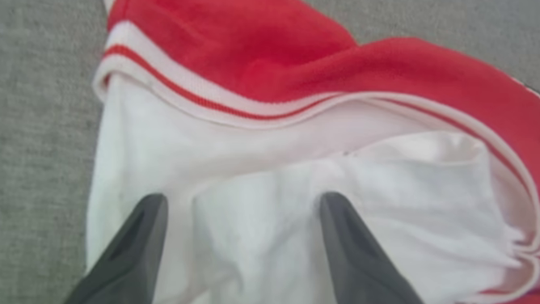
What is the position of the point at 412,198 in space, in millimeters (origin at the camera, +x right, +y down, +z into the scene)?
(45, 15, 126)

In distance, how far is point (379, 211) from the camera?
0.406 feet

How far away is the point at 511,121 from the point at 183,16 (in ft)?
0.501

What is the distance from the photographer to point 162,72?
0.135 metres

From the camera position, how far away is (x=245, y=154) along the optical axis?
0.135 metres

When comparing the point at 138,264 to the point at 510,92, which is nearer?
the point at 138,264

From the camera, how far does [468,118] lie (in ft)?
0.517

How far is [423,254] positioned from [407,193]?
0.020 metres

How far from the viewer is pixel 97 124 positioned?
127 mm

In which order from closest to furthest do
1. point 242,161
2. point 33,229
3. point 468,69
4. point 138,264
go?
1. point 138,264
2. point 33,229
3. point 242,161
4. point 468,69

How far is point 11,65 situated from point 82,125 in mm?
29

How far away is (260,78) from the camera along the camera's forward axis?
14.8cm

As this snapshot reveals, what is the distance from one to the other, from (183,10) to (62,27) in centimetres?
4.1

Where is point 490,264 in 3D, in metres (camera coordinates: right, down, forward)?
(0.074, 0.038, 0.131)

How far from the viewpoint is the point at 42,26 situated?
131 mm

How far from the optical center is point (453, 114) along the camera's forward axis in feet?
0.514

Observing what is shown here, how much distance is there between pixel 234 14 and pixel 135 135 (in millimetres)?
56

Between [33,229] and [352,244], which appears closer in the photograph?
[352,244]

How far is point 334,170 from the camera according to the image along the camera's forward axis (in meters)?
0.123

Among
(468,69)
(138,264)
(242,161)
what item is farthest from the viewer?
(468,69)

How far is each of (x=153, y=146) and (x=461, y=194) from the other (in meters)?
0.099

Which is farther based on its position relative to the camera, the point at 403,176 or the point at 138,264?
the point at 403,176

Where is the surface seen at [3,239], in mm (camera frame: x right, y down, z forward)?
(-75, 24, 106)
